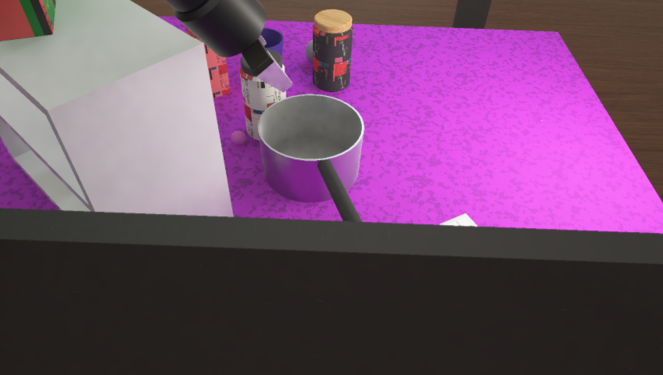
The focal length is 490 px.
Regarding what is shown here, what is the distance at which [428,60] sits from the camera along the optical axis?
1114 millimetres

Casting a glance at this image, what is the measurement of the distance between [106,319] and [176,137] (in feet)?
1.097

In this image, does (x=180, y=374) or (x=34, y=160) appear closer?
(x=180, y=374)

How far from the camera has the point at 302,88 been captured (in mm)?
1021

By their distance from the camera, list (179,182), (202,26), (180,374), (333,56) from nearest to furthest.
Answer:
(180,374) < (202,26) < (179,182) < (333,56)

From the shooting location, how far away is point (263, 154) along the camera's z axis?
2.548 ft

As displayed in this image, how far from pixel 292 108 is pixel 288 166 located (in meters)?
0.151

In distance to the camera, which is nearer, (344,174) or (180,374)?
(180,374)

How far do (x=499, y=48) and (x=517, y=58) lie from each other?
5.1 cm

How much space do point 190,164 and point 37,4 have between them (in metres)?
0.240

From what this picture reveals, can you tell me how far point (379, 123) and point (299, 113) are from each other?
0.169m

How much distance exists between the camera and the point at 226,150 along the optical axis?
34.59 inches

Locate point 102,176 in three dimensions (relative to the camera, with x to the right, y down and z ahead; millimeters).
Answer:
(-253, -13, 540)

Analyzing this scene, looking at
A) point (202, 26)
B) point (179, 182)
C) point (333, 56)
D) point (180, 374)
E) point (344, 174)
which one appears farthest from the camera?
point (333, 56)

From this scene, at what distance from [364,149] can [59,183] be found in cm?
51.3

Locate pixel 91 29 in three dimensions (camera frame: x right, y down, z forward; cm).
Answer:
(-27.8, -18.3, 56.7)

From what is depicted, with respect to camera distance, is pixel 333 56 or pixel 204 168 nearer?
pixel 204 168

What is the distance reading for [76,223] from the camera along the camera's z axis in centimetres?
24.8

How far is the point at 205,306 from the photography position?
0.280 meters

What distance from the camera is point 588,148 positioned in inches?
35.93

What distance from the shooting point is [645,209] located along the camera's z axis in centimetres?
80.6

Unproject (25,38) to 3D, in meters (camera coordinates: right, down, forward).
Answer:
(-0.343, -0.167, 0.548)

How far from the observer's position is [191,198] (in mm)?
668
